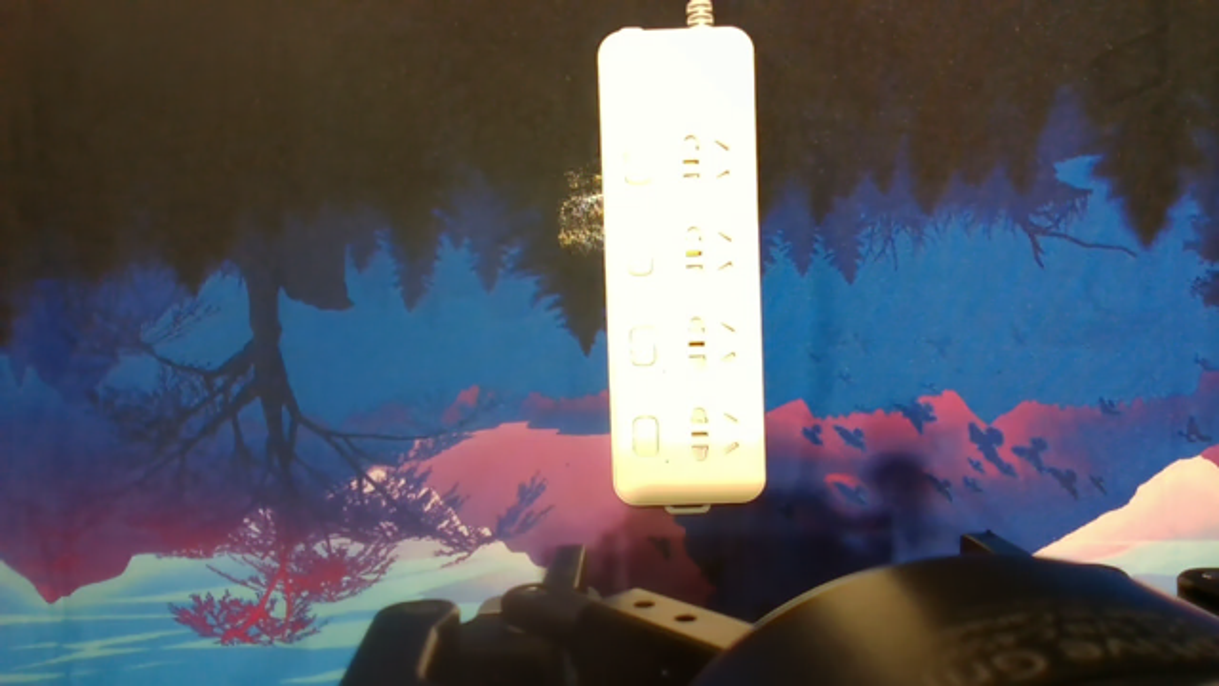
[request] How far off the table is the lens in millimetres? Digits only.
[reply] 426
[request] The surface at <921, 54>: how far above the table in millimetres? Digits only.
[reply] 0
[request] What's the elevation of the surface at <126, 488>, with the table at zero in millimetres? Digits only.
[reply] 0
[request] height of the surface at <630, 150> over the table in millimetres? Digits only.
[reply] 26
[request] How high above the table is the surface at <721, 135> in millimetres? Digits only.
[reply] 27
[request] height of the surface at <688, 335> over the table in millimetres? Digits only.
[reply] 28
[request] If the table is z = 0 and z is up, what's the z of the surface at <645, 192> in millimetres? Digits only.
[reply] 26
